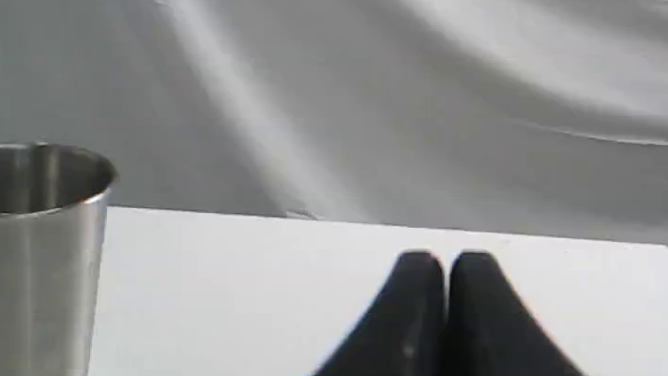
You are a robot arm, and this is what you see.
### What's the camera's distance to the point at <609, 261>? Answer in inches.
27.5in

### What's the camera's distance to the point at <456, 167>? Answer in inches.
40.1in

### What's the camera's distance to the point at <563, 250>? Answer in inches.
27.8in

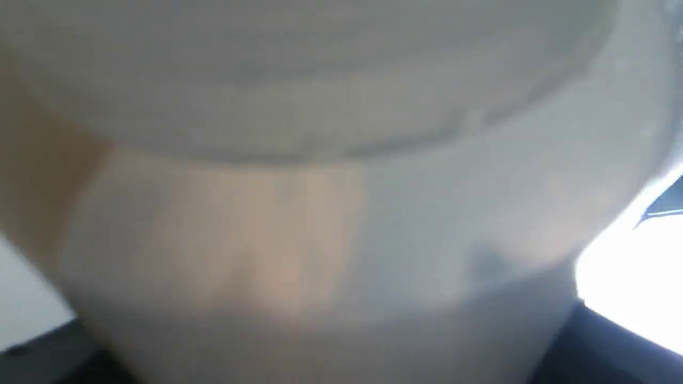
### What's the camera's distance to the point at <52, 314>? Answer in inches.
12.0in

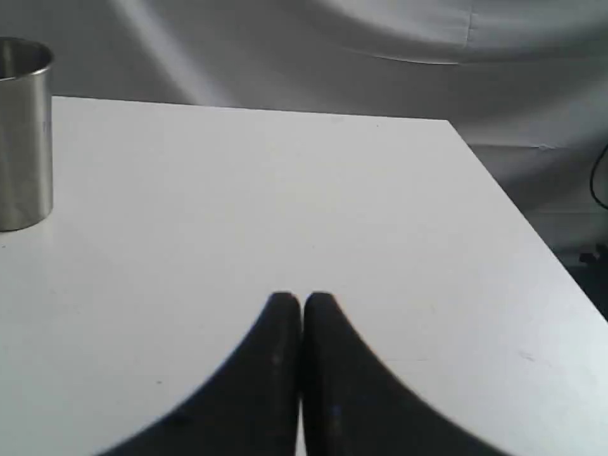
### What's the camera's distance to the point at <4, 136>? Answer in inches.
14.9in

